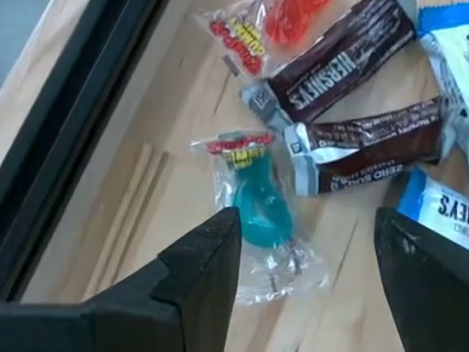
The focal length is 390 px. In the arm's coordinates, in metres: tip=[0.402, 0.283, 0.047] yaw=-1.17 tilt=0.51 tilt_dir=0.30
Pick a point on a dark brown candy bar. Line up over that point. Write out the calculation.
Dark brown candy bar: pixel (289, 97)
Where the gripper would land: (296, 227)
Offset right in the picture ≈ -0.004 m
Offset up in the picture ≈ 0.050 m
Picture right, in the arm's axes = (cos(yaw), sin(yaw)) = (cos(-1.17), sin(-1.17)) = (0.390, -0.921)
Picture up, in the arm's axes = (-sin(yaw), cos(yaw)) = (0.921, 0.390)
Move = offset right · picture right + offset up · picture up = -0.004 · (0.390, -0.921) + 0.050 · (0.921, 0.390) = (0.044, 0.023) m
Goal = tip + move = (0.402, 0.283) + (0.044, 0.023) = (0.446, 0.306) m
Distance to move = √(0.044² + 0.023²) = 0.050 m
Lined up already (within 0.02 m)? 0.050 ≥ 0.02, so no
